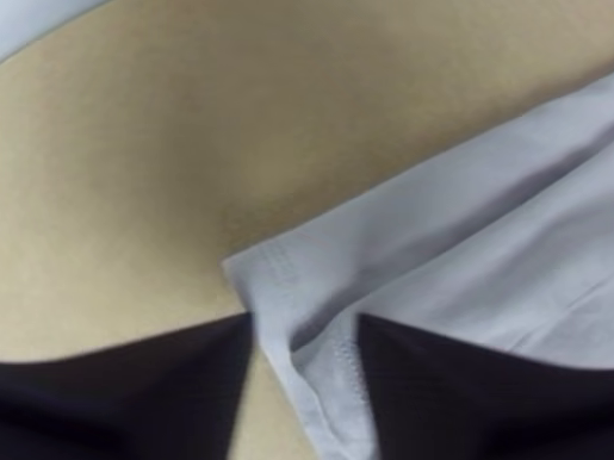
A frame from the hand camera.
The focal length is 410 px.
Q1. What is the depth value of the t-shirt seen at <521, 274>?
1. 14.0 cm 2. 7.7 cm 3. 4.2 cm 4. 2.3 cm
A1. 1

Q2. In this picture, how far from the camera is point <75, 298>?
1. 23.2 cm 2. 12.8 cm 3. 76.4 cm 4. 42.1 cm
A2. 2

Q3. More than 9.9 cm between the camera and point <376, 212>?
1. Yes 2. No
A3. 1

Q4. Judging from the image, how far is point <501, 240> from point <376, 212>?
1. 2.3 cm 2. 5.0 cm
A4. 2

Q5. Depth of point <593, 297> from the viewer?
1. 7.2 cm 2. 14.5 cm
A5. 2

